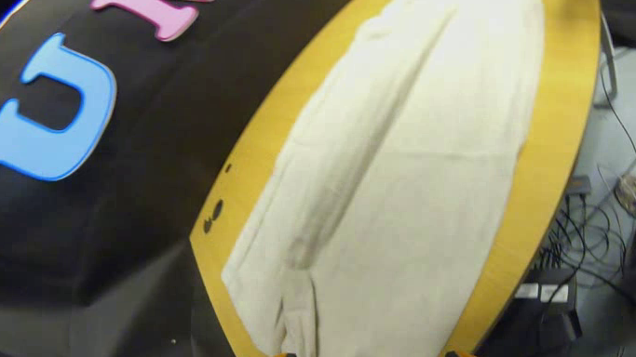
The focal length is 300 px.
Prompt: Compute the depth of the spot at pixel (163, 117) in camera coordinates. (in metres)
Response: 0.659 metres from the camera.

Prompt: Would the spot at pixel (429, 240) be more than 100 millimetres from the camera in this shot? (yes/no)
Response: yes

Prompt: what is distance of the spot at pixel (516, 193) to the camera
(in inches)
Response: The depth is 8.1 inches.

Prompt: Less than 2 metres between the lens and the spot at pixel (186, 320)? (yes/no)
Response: yes

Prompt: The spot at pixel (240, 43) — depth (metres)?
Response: The camera is 0.691 metres from the spot at pixel (240, 43).

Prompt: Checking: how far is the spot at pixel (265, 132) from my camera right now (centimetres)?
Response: Close to 68.9 centimetres.

